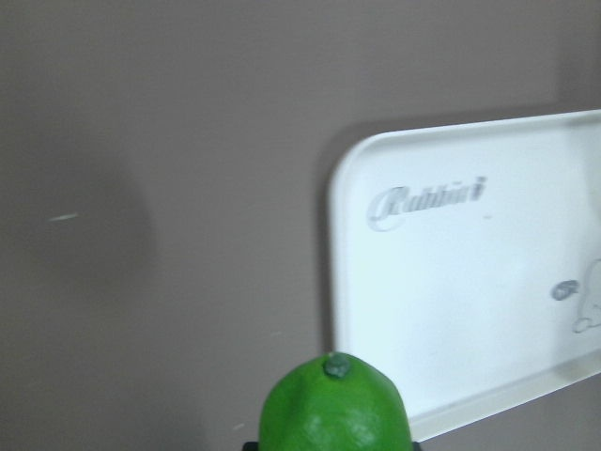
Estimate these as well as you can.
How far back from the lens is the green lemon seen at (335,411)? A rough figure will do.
118 mm.

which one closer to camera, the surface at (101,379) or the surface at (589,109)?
The surface at (101,379).

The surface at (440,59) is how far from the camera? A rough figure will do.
270 mm.

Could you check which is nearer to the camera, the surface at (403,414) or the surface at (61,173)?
The surface at (403,414).

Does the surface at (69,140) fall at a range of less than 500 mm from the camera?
Yep.

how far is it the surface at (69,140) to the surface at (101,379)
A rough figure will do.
129 mm.

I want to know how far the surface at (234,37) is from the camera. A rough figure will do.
226 mm.

